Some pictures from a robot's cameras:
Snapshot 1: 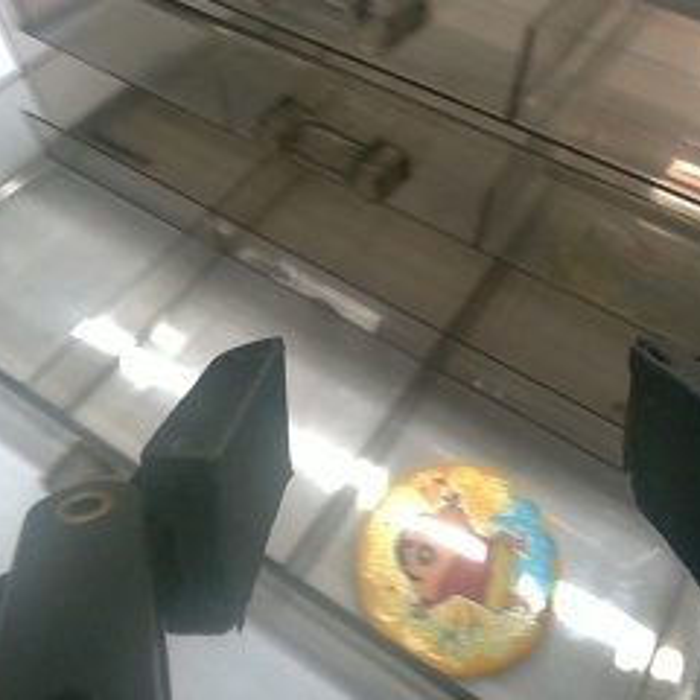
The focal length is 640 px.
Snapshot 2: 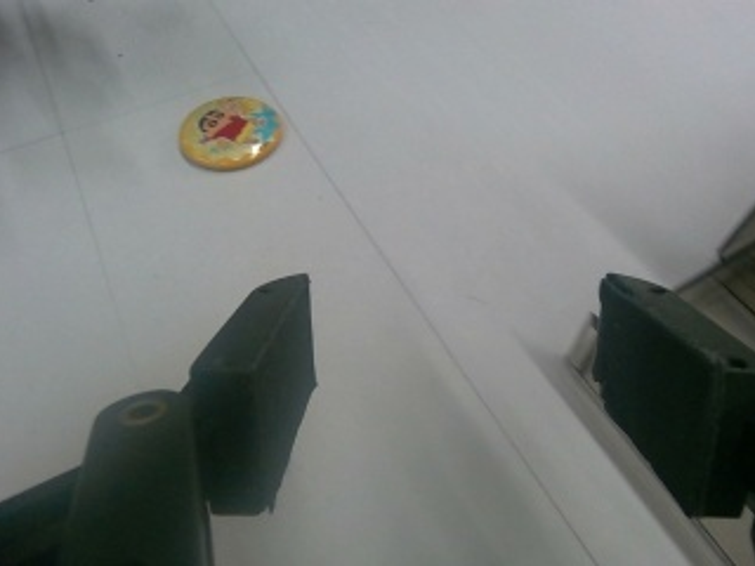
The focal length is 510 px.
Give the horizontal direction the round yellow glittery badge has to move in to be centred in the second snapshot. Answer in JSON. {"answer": "right"}
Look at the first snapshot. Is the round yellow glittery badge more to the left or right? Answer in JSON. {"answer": "right"}
